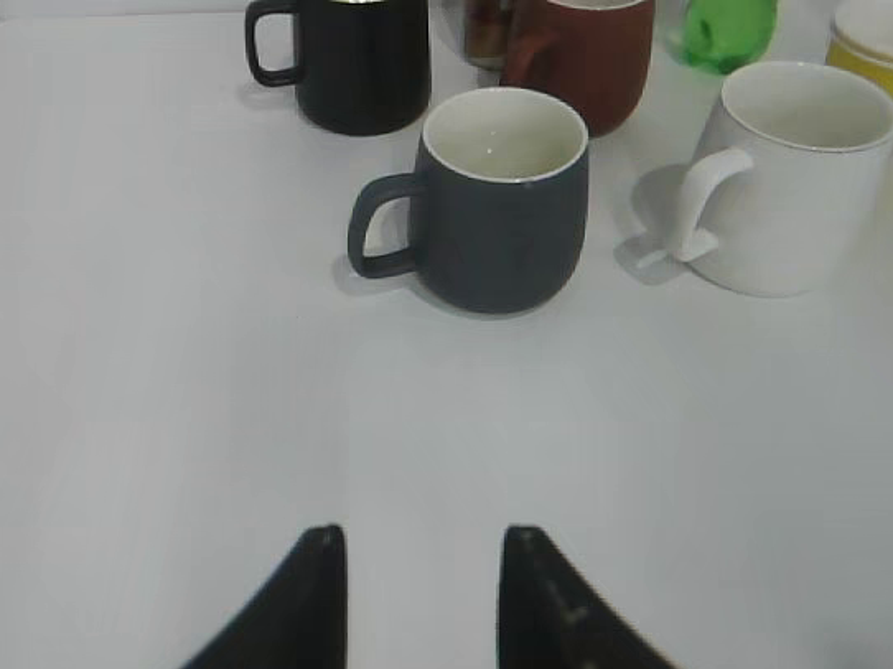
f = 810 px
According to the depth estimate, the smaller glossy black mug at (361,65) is 0.487 m from the camera.
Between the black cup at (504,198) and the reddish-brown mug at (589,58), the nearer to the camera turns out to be the black cup.
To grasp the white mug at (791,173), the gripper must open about 0.086 m.
